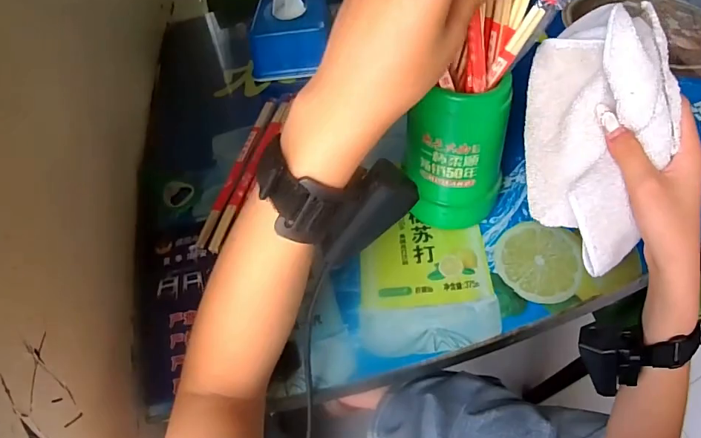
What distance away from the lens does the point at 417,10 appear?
19.6cm

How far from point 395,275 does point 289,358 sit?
12.0 centimetres

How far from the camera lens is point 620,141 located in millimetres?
262

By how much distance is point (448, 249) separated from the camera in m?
0.42

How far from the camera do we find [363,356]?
1.191ft

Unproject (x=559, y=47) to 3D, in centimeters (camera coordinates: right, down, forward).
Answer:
(15.8, -12.7, 30.1)

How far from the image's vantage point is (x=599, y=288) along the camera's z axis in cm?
37.7

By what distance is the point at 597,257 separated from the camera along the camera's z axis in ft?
0.95

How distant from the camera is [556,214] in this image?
0.32 m

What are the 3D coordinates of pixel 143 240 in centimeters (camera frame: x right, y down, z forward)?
(-21.9, 2.6, 45.1)

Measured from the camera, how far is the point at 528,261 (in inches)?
15.96

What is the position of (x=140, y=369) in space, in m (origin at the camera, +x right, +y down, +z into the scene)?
(-0.186, 0.137, 0.362)

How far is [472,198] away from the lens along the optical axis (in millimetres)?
411
